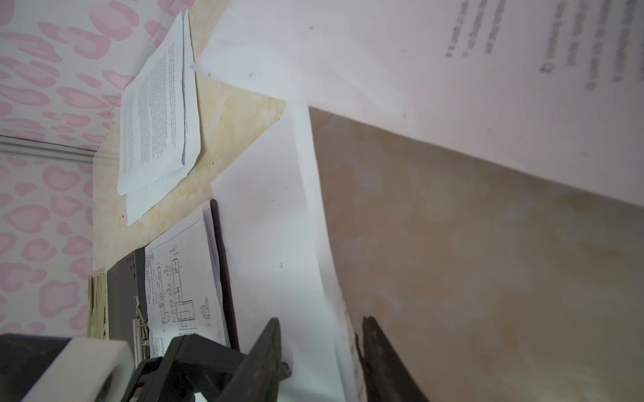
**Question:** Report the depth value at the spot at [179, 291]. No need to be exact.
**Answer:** Around 28cm.

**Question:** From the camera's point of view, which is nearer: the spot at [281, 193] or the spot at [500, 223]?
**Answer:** The spot at [500, 223].

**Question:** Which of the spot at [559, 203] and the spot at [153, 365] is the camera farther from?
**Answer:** The spot at [153, 365].

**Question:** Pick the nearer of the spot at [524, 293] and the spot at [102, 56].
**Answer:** The spot at [524, 293].

